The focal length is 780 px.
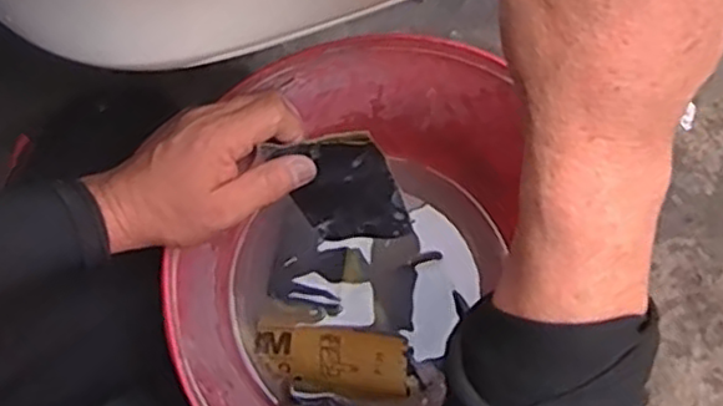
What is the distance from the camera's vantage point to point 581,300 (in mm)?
278

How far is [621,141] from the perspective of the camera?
0.264m

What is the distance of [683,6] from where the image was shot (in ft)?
0.811

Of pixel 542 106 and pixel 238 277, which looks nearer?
pixel 542 106

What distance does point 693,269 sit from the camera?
0.872 meters

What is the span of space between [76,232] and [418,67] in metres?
0.265

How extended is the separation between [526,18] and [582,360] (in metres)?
0.125

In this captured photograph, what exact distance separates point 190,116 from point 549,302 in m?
0.251

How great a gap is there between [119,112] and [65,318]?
0.161 meters

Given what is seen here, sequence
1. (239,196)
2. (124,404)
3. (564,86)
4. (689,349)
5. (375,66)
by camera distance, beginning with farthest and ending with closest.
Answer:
(689,349) → (375,66) → (124,404) → (239,196) → (564,86)

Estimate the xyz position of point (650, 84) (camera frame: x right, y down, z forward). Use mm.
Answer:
(95, -39, 257)

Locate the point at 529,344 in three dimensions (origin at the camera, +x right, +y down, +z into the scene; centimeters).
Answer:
(6.4, 5.4, 30.2)

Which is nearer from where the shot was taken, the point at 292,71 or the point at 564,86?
the point at 564,86

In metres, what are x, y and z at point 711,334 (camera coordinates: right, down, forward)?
(0.380, 0.143, 0.860)

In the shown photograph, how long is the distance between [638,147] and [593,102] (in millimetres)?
24

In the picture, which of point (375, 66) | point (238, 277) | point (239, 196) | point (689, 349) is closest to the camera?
point (239, 196)

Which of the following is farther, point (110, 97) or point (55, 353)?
point (110, 97)

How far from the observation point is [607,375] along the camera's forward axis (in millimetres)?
286

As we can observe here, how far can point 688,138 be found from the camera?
0.894 m

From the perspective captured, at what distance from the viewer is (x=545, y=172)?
0.271 metres

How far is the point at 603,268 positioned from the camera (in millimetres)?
275

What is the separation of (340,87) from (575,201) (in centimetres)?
33.9

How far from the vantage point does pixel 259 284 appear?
0.745 meters
